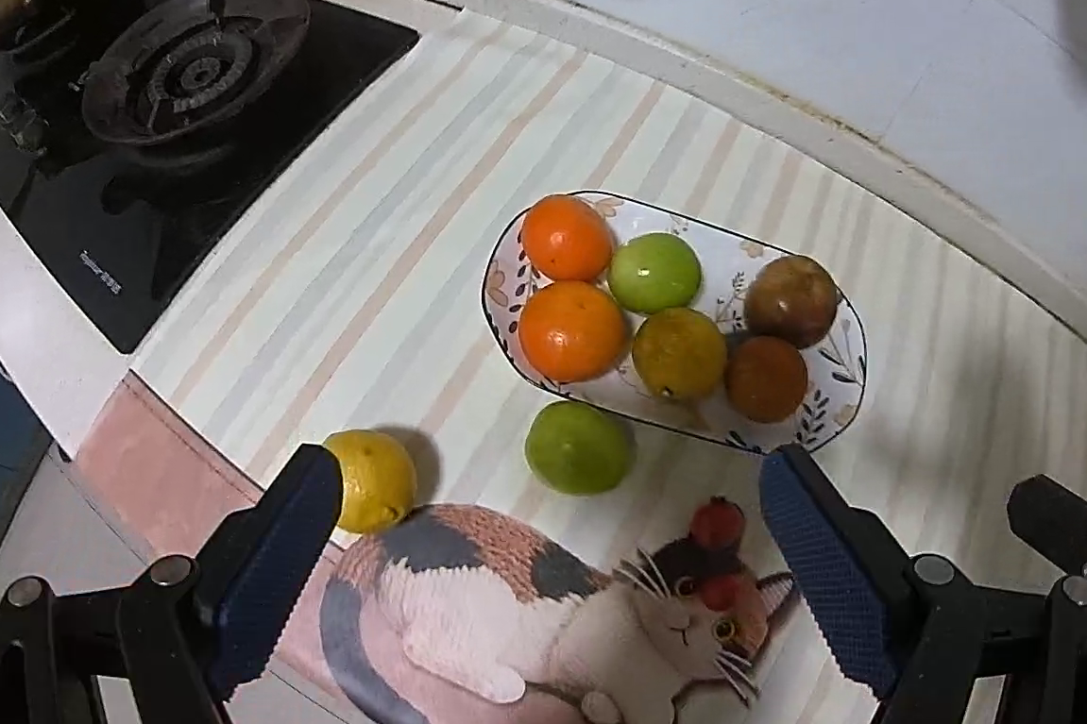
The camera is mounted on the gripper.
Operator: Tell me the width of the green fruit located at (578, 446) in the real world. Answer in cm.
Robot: Close to 6.4 centimeters.
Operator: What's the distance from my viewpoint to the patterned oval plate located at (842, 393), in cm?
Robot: The patterned oval plate located at (842, 393) sits about 36.6 centimeters away.
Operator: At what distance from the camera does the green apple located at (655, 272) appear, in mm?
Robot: Maybe 360 millimeters.
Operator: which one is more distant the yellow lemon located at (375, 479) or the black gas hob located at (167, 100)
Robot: The black gas hob is further.
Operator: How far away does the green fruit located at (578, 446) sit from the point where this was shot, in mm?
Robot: About 312 millimeters.
